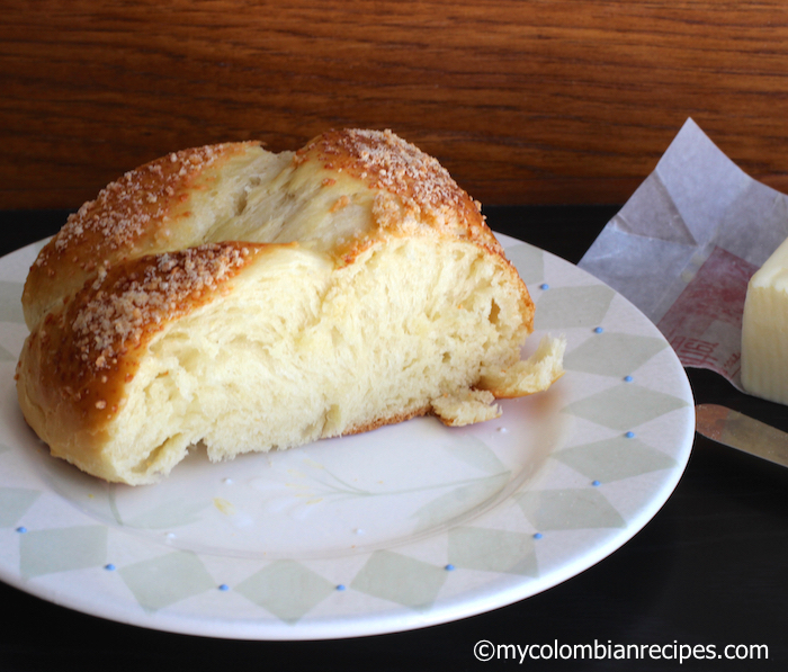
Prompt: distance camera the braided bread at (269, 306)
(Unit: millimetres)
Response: Looks like 317 mm.

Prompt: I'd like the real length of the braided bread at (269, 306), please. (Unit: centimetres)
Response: It's about 12.7 cm long.

